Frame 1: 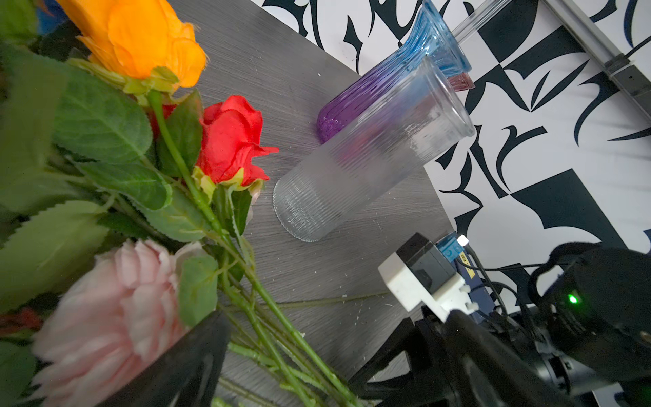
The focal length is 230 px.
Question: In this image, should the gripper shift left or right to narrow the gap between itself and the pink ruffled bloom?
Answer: Left.

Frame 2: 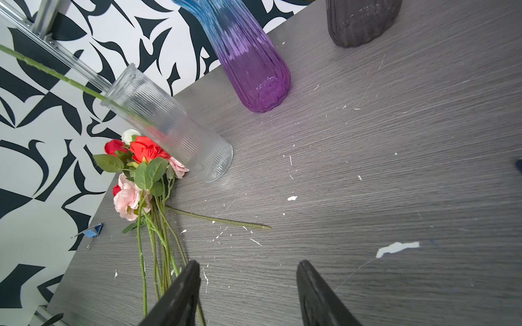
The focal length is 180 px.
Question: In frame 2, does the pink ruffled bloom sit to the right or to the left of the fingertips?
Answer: Left.

